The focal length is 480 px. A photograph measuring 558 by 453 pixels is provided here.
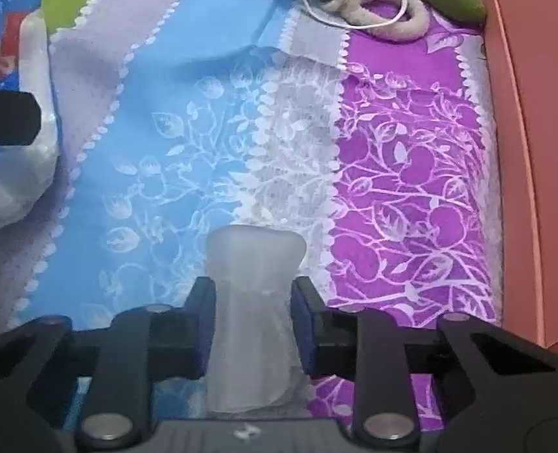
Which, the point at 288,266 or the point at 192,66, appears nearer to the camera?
the point at 288,266

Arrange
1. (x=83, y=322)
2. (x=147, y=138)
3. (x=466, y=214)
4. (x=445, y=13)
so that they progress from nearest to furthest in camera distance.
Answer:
(x=83, y=322), (x=466, y=214), (x=147, y=138), (x=445, y=13)

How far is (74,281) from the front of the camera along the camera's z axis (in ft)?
0.572

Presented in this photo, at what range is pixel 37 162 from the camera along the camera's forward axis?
176 millimetres

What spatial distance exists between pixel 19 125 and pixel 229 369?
10.4 centimetres

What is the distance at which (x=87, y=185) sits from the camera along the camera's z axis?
0.198 metres

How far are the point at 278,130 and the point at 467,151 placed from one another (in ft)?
0.308

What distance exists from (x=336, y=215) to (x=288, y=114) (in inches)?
2.50

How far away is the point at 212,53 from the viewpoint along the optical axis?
0.798 feet

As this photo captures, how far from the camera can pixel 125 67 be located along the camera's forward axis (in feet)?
0.777

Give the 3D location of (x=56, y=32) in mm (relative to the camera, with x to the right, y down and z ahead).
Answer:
(-135, -116, 253)

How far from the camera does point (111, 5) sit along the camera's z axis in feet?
0.899

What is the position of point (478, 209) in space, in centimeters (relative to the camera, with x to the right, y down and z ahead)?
(9.1, -0.6, 20.6)

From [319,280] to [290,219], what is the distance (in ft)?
0.103

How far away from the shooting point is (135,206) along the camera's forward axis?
0.643 feet

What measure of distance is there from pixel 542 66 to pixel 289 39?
0.146 metres

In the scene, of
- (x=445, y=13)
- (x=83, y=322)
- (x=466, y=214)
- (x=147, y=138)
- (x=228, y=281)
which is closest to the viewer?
(x=228, y=281)

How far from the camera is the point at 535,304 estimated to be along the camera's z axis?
0.160m

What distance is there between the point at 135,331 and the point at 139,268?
0.098m

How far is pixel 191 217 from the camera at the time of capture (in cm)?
19.8

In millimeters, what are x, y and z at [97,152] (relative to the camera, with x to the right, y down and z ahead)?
(-84, -33, 210)

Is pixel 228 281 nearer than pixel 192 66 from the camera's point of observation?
Yes

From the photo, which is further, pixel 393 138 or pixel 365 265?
pixel 393 138
